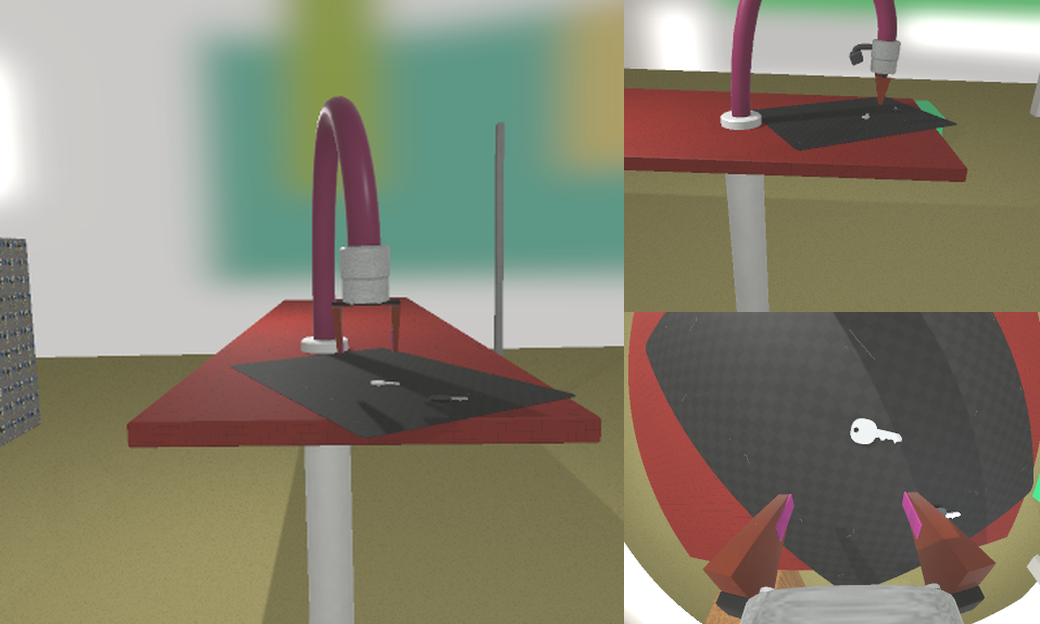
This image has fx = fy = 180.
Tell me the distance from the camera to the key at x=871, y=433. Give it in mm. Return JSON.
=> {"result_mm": 132}
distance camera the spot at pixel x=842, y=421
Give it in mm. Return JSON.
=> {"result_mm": 133}
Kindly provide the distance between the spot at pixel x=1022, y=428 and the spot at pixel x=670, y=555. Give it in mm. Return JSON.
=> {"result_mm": 2870}
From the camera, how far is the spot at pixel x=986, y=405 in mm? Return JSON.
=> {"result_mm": 115}
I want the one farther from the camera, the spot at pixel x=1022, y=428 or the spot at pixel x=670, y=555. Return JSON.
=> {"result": "spot at pixel x=670, y=555"}
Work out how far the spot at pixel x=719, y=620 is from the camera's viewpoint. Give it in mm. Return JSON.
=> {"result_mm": 641}
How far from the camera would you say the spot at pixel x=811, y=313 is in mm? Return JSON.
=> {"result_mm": 103}
